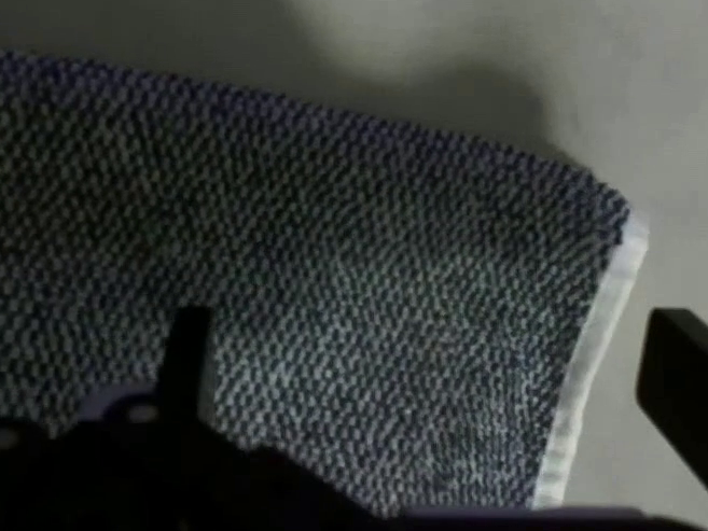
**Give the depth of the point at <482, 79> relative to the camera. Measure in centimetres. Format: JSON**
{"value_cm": 22.1}

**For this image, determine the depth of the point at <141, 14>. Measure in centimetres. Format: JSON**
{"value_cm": 18.8}

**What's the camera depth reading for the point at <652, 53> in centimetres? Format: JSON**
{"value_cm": 23.9}

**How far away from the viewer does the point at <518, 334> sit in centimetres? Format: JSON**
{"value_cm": 21.2}

